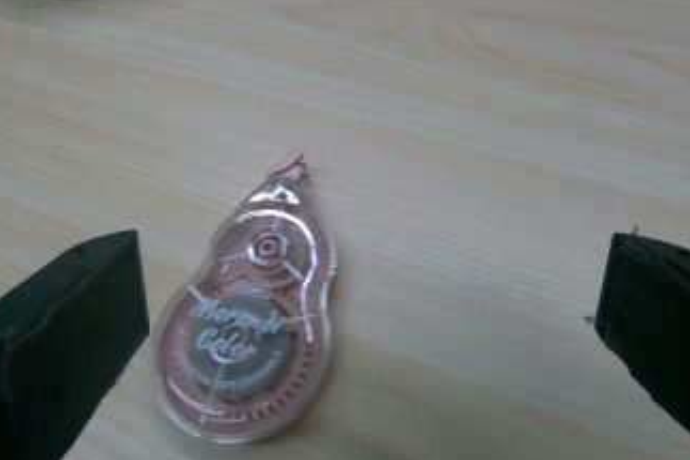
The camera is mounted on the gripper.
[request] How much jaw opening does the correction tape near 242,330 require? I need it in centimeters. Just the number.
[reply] 4.6
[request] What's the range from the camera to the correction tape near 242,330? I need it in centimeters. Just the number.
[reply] 12.9
